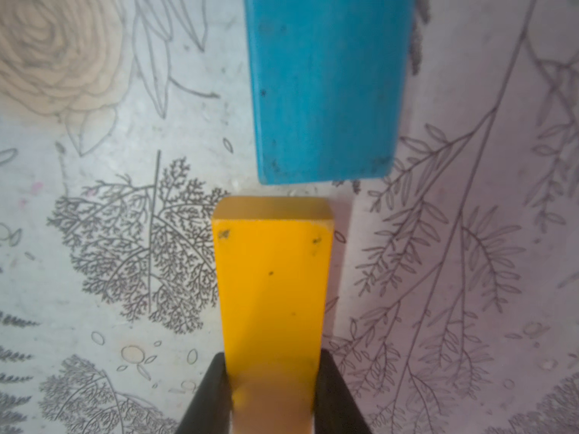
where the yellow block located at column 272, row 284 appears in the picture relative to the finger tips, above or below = above
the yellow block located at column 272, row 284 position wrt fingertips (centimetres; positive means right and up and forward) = (0, 4, -1)
